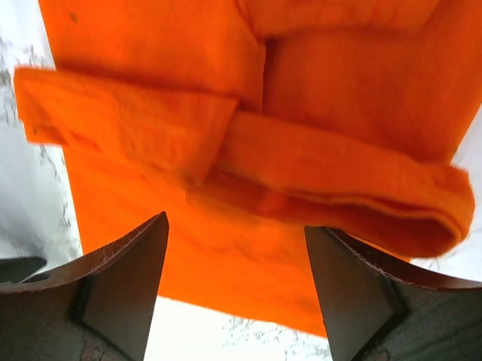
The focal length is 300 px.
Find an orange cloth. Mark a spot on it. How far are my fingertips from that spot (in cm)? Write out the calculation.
Where the fingertips would meet: at (235, 222), depth ≈ 14.9 cm
Orange cloth: at (254, 119), depth ≈ 13.0 cm
Ahead = object depth - fingertip depth = 13.0 - 14.9 = -1.9 cm
Right of the fingertips ≈ 0.9 cm
Down from the fingertips ≈ -4.8 cm
Straight-line distance = √(ahead² + right² + down²) = √((-1.9)² + 0.9² + (-4.8)²) = 5.2 cm
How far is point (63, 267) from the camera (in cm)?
8.6
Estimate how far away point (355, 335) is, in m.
0.09
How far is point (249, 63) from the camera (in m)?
0.12
